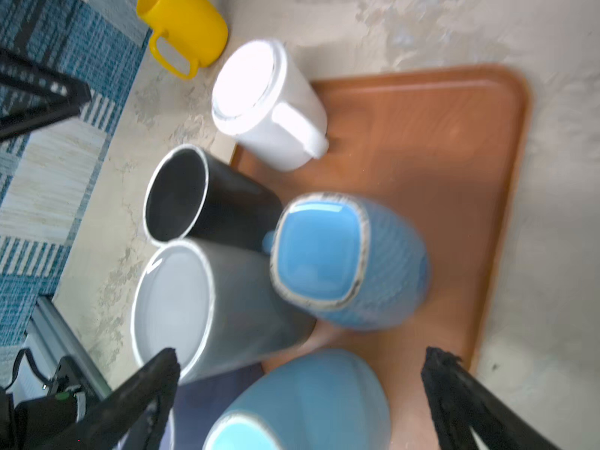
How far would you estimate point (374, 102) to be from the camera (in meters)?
0.235

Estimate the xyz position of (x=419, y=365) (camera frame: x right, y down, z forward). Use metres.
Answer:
(0.082, 0.090, 0.174)

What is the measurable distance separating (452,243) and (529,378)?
0.272ft

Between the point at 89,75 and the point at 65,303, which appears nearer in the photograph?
the point at 65,303

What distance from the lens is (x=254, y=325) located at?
154mm

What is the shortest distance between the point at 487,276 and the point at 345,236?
0.383ft

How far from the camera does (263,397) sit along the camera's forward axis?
0.128 m

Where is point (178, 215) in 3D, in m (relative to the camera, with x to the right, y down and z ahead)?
(-0.092, -0.007, 0.193)

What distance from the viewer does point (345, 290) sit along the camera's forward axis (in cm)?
10.5

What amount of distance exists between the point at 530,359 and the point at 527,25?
0.221 metres

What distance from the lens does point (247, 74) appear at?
0.688 ft

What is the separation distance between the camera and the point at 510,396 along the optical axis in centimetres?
15.1

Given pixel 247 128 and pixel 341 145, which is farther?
pixel 341 145

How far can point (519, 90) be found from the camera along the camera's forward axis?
0.173 metres

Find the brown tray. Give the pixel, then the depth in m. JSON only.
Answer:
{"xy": [432, 156], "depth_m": 0.199}

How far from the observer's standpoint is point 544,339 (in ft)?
0.487

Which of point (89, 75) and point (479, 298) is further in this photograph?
point (89, 75)

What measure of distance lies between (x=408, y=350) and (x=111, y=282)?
44.7cm
